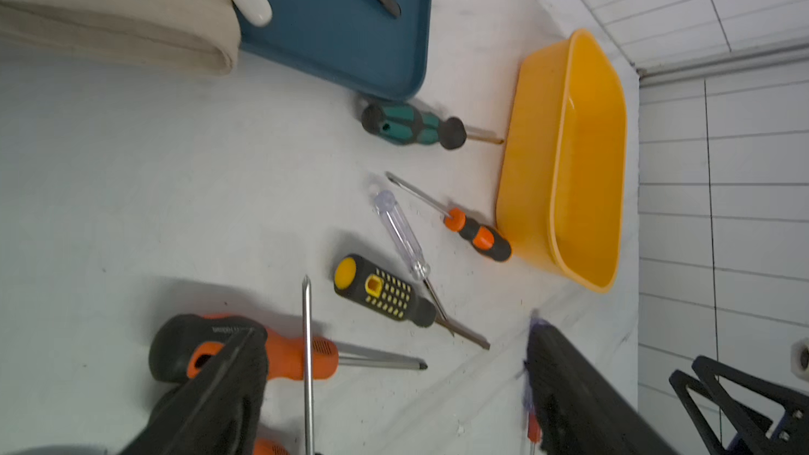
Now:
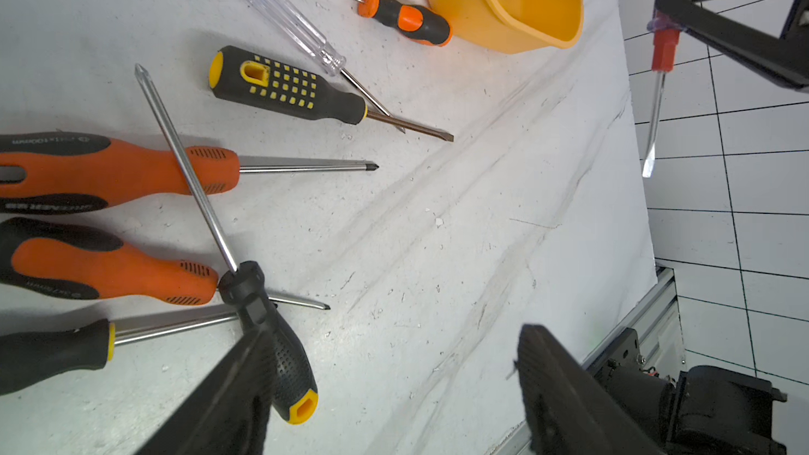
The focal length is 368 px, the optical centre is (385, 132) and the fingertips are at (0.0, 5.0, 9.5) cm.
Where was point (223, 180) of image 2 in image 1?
[325, 374]
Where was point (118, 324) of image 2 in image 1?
out of view
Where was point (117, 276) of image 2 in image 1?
out of view
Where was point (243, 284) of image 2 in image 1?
out of view
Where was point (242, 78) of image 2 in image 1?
[364, 289]
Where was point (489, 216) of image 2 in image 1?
[501, 431]
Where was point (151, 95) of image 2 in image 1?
[308, 303]
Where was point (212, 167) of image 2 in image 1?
[321, 361]
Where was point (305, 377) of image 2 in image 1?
out of view
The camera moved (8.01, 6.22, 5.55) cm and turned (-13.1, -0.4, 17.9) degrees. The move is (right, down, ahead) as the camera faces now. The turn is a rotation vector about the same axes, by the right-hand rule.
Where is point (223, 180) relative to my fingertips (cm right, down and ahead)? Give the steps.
In image 1: (325, 374)
Lens distortion: small
Corrected for the turn = (325, 374) rotated by (13.1, 0.4, -17.9) degrees = (391, 274)
Disparity in x = 391 - 223 = 168 px
Pixels from centre = 391 - 385 = 6 px
Depth = (focal length × move right - pixels from centre × move ahead) / disparity = (368 × 8.01 - 6 × 5.55) / 168 = (2947.68 - 33.3) / 168 = 2914.38 / 168 = 17.3 cm
Right of the camera ≈ -7.7 cm
Down from the camera ≈ 2.1 cm
From the fingertips = (right, down, depth) - fingertips = (-7.7, 2.1, 17.3) - (0.0, 5.0, 9.5) = (-7.7, -2.9, 7.8) cm
Is that point where the fingertips would close? no
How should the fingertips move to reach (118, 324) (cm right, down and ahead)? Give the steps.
In image 1: out of view, so can't triangulate
Depth by eye ≈ 16.7 cm
Right of the camera ≈ -12.2 cm
Down from the camera ≈ 8.2 cm
From the fingertips = (right, down, depth) - fingertips = (-12.2, 8.2, 16.7) - (0.0, 5.0, 9.5) = (-12.2, 3.2, 7.2) cm
Is that point where the fingertips would close? no
